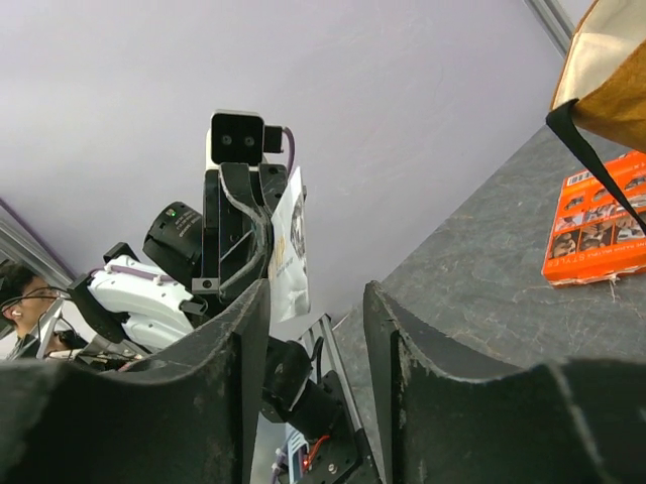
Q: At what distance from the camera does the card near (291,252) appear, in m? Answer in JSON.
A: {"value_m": 0.161}
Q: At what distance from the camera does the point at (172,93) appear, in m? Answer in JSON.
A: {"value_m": 0.704}
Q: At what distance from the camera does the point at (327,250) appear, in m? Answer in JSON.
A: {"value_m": 0.813}
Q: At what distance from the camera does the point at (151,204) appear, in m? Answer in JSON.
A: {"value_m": 0.739}
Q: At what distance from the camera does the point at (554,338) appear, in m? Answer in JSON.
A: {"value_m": 0.384}
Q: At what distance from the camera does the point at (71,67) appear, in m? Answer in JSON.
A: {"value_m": 0.672}
